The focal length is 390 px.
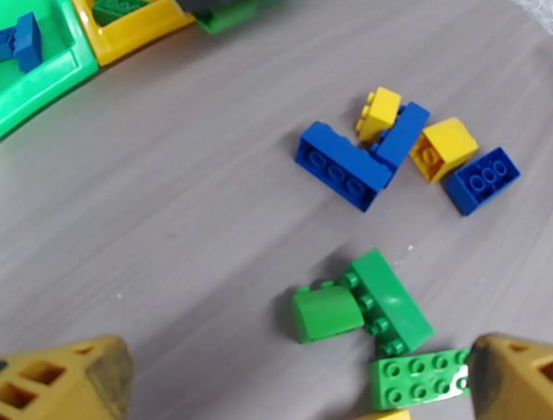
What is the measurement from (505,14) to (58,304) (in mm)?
611

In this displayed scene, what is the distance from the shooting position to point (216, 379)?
0.692ft

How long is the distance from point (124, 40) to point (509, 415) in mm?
329

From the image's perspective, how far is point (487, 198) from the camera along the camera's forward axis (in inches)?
10.08

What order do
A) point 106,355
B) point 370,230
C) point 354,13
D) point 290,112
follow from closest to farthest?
point 106,355, point 370,230, point 290,112, point 354,13

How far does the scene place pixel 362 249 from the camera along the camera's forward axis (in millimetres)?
255

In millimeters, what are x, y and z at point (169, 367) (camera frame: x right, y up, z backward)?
(-64, -95, -211)

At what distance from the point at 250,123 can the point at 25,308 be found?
0.717 ft

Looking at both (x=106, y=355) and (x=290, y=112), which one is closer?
(x=106, y=355)

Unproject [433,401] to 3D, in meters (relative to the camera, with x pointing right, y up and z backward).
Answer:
(0.091, -0.116, -0.194)

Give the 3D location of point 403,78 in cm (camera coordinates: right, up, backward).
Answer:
(11.7, 12.1, -33.0)

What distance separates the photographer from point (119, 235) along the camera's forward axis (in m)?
0.244

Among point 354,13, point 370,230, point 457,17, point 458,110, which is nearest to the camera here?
point 370,230

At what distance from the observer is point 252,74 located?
31.5 cm

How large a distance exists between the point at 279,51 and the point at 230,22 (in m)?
0.053

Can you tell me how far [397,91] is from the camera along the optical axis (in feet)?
1.055

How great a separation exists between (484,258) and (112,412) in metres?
0.265

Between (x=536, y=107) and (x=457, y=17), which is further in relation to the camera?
(x=457, y=17)

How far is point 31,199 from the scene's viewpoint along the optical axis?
0.247 m

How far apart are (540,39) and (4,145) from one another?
655 millimetres

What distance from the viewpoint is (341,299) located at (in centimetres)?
21.2

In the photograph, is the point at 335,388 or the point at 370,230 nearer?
the point at 335,388

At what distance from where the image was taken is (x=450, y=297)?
244 mm
